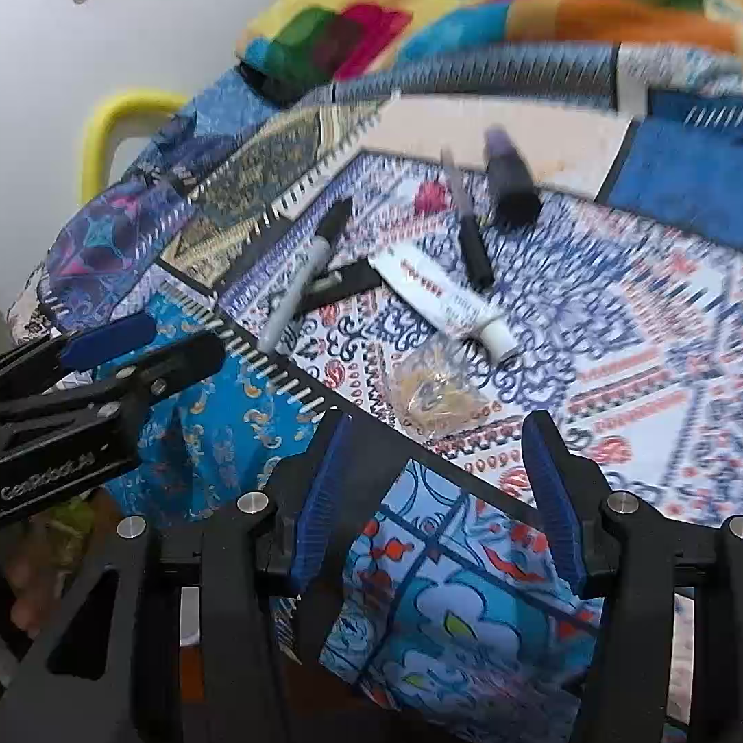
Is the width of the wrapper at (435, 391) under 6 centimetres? Yes.
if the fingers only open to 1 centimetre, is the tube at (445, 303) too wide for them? Yes.
